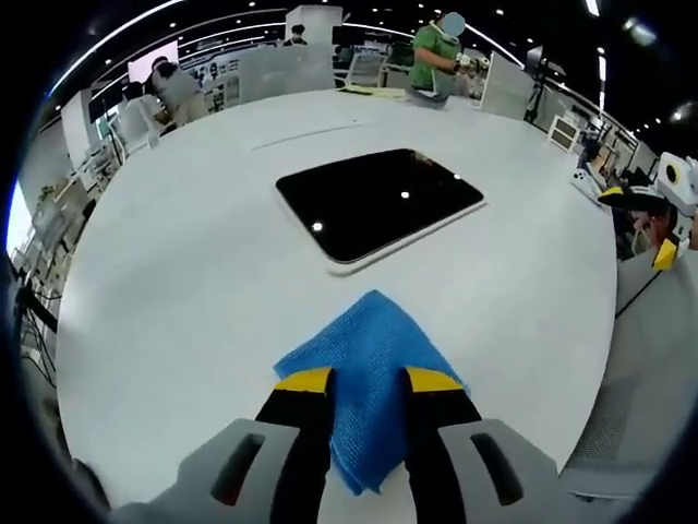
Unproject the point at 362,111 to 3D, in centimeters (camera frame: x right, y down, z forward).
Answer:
(0.3, -41.0, 50.8)

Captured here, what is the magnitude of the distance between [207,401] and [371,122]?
21.51 inches

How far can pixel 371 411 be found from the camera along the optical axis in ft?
0.336

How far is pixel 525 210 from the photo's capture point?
10.93 inches

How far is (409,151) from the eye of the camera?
34.0cm

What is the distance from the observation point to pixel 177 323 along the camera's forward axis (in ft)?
0.485

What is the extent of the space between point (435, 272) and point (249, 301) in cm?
15.9

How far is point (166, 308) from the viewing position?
0.154 meters

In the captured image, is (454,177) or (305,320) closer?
(305,320)

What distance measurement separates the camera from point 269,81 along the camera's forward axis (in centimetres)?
72.4

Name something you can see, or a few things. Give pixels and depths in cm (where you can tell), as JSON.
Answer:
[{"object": "thin strip", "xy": [311, 134], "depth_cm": 38.1}, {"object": "blue cleaning cloth", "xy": [365, 338], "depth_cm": 13.5}, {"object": "white table", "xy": [196, 273], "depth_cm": 18.0}, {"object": "mirror", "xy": [376, 202]}]

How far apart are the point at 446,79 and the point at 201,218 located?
1.690 metres

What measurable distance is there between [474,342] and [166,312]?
0.267 m

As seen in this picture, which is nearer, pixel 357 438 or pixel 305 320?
pixel 357 438

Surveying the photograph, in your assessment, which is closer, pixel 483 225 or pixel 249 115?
pixel 483 225

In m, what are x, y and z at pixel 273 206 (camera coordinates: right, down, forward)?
(-0.099, -0.069, 0.240)

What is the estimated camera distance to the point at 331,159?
31.2 cm

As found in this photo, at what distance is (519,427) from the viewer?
110 mm
